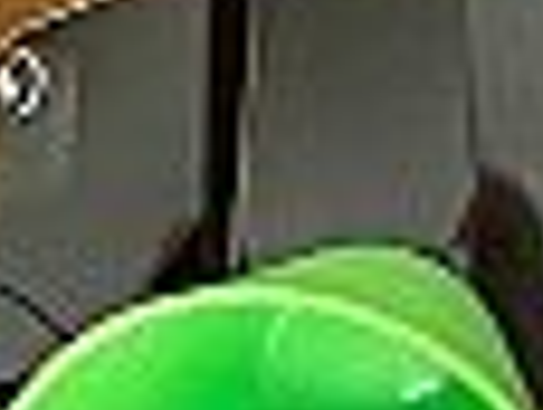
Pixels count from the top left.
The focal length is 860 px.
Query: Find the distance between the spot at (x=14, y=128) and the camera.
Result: 70.2 centimetres
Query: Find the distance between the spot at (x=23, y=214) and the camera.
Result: 68.2 centimetres
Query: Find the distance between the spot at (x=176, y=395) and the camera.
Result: 16.0 centimetres
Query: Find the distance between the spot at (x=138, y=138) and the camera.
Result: 61.9 centimetres
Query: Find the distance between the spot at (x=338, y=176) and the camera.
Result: 54.9 centimetres
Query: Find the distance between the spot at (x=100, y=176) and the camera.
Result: 63.7 centimetres
